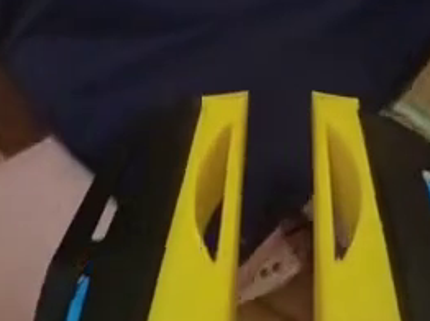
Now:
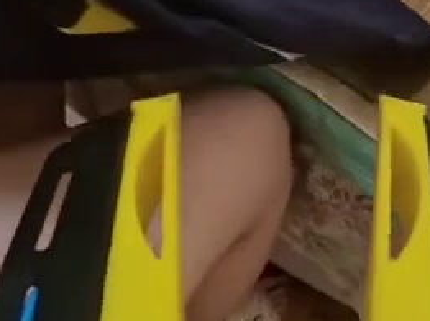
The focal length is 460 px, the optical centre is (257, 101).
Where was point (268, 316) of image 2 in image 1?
[286, 264]
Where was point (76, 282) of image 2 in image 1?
on the gripper
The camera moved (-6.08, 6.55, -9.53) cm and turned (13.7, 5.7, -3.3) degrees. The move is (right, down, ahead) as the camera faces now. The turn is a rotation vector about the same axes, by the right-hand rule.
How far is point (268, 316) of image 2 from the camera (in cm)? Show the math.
Same point in image 1: (286, 264)
Lens distortion: too large to triangulate
Depth: about 74.5 cm
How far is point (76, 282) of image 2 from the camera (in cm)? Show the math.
Same point in image 1: it moves with the camera, so can't triangulate
Depth: about 7.0 cm
